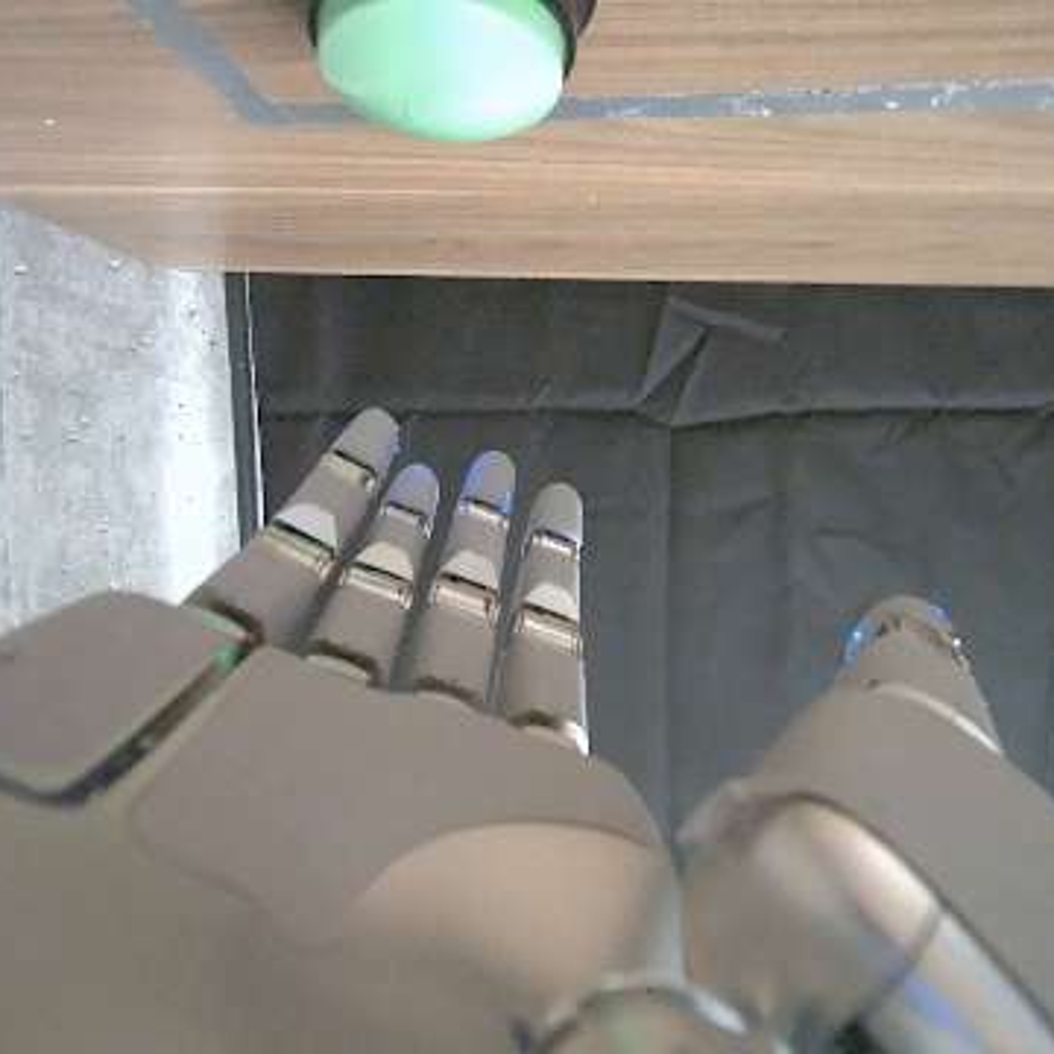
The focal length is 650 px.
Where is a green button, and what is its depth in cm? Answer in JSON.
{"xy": [446, 68], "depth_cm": 17.2}
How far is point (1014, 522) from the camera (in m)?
0.491
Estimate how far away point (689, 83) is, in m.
0.235
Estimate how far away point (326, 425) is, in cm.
58.7
